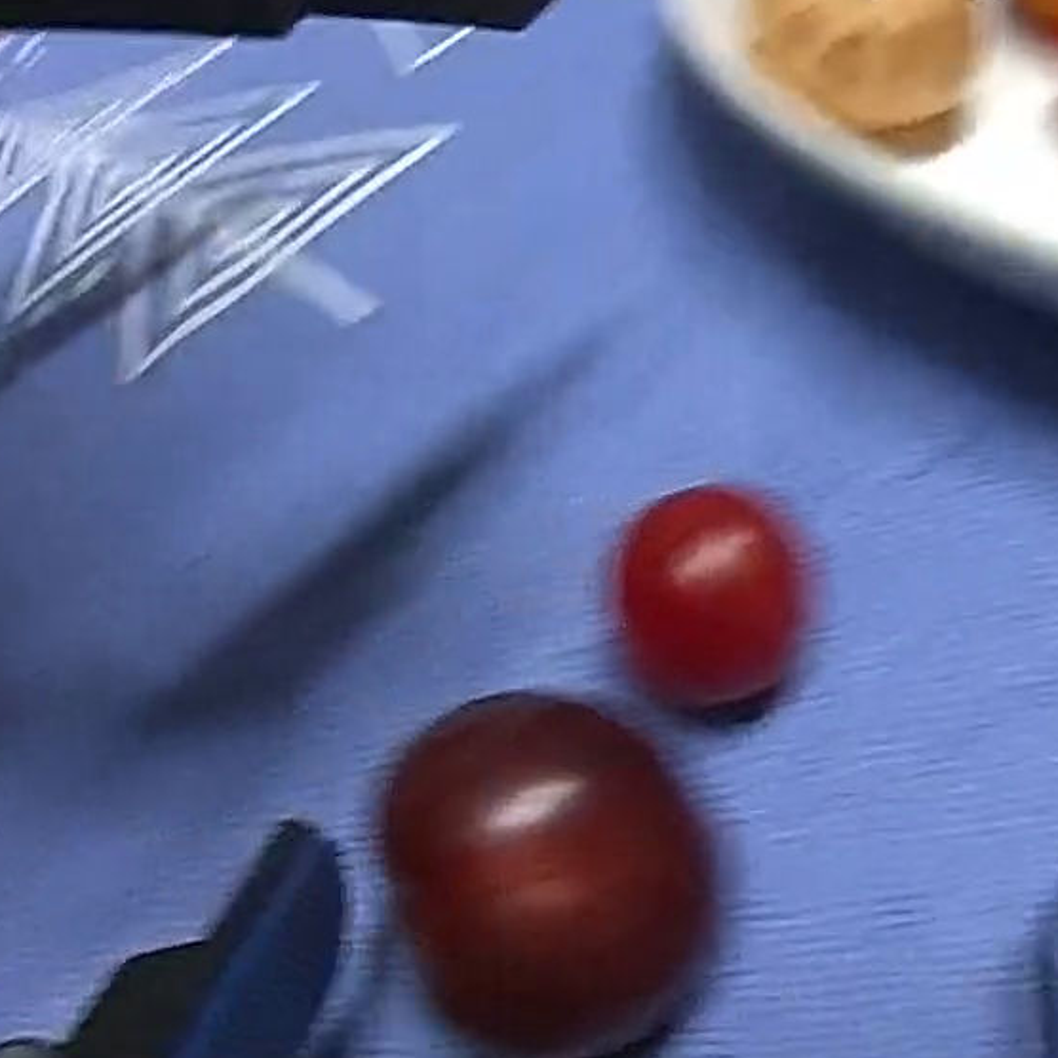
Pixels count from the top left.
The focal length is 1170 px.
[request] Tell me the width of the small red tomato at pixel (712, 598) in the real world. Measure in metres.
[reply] About 0.025 m.
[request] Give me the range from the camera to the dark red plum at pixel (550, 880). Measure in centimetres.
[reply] About 10.9 cm.
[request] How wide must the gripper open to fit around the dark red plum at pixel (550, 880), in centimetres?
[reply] 3.3 cm or so.
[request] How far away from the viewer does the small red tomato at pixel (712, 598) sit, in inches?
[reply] The small red tomato at pixel (712, 598) sits about 5.5 in away.
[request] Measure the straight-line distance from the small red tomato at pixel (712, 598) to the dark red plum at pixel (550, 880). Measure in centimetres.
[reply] Roughly 4.4 cm in a straight line.
